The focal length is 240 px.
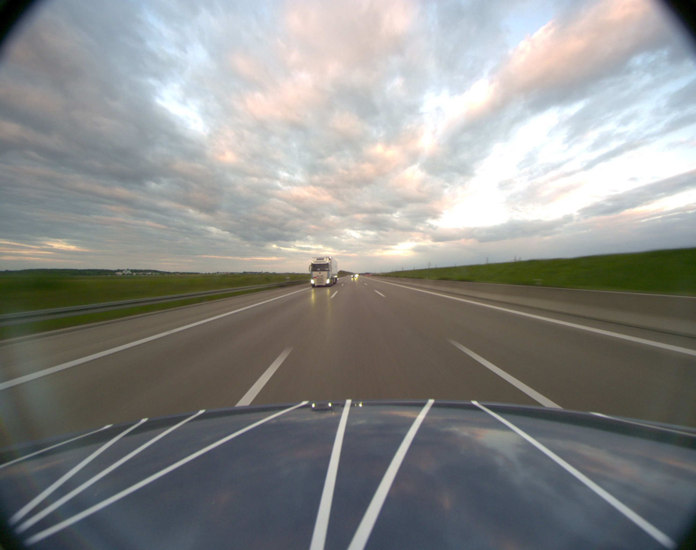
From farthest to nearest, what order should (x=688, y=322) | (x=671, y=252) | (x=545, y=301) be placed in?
(x=671, y=252) > (x=545, y=301) > (x=688, y=322)

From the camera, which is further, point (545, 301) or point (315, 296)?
point (315, 296)

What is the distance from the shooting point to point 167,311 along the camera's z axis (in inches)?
462

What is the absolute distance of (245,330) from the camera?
765cm

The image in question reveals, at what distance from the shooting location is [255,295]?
21.4m

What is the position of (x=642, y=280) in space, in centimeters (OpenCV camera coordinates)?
(2945, 27, 2452)

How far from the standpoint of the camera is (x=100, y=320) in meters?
8.86

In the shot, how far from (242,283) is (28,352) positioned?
20161 millimetres

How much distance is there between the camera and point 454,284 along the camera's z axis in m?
16.9

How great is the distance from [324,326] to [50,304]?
35.7 ft

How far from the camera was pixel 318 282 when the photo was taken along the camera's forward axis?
101ft

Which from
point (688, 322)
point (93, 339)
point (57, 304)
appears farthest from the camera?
point (57, 304)

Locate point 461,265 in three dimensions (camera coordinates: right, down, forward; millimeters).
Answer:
(34560, -3748, 75228)

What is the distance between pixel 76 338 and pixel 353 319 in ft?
27.1

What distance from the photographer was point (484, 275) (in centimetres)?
5490

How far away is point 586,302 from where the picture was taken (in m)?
7.36

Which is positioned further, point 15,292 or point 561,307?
point 15,292

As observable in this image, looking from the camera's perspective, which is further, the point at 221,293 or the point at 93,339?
the point at 221,293

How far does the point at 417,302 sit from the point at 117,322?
13091 mm

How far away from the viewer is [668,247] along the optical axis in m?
26.3

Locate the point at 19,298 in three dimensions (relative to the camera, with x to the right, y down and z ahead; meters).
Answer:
(-12.00, 0.74, 8.90)

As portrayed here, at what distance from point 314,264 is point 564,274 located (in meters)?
34.8

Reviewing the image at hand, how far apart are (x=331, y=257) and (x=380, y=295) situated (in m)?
17.1
